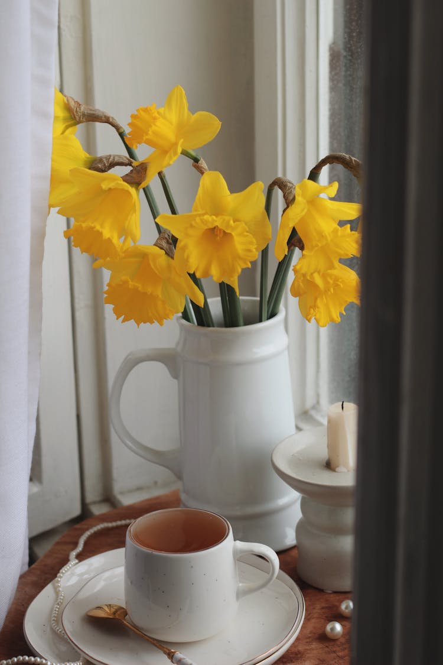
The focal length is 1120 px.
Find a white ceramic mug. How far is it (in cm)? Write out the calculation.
Pixel: (186, 574)
Edges: (124, 592), (270, 547)
Size in the image = √((270 − 124)² + (592 − 547)²) = 153 px
Actual size ≈ 11.2 cm
Distance = focal length × actual size ÷ size in the image = 1120 × 11.2 ÷ 153 = 82.0 cm
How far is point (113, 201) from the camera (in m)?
0.872
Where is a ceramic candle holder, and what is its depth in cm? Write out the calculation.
Pixel: (319, 509)
Edges: (303, 431), (336, 590)
Size in the image = √((336 − 303)² + (590 − 431)²) = 162 px
Actual size ≈ 13.4 cm
Distance = focal length × actual size ÷ size in the image = 1120 × 13.4 ÷ 162 = 92.6 cm
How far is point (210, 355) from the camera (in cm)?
94.4
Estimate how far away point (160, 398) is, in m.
1.209
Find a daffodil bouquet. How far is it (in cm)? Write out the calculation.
Pixel: (198, 229)
Edges: (52, 168), (357, 282)
Size in the image = √((357 − 52)² + (282 − 168)²) = 326 px
Actual size ≈ 25.4 cm
Distance = focal length × actual size ÷ size in the image = 1120 × 25.4 ÷ 326 = 87.3 cm
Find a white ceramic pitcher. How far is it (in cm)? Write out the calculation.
Pixel: (227, 421)
Edges: (209, 302), (253, 541)
Size in the image = √((253 − 209)² + (541 − 302)²) = 243 px
Actual size ≈ 20.9 cm
Distance = focal length × actual size ÷ size in the image = 1120 × 20.9 ÷ 243 = 96.3 cm
